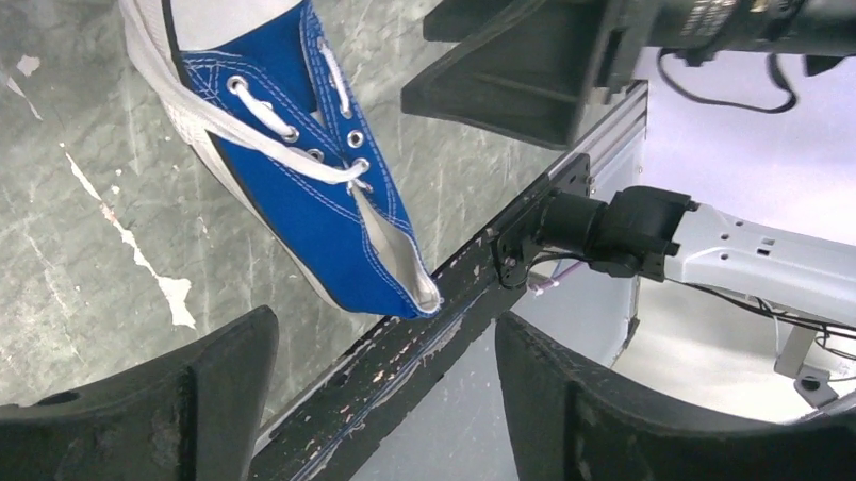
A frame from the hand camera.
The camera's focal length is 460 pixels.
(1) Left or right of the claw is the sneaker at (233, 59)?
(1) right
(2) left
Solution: 2
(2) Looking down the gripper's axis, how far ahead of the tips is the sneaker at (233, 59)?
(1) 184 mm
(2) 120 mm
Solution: 2
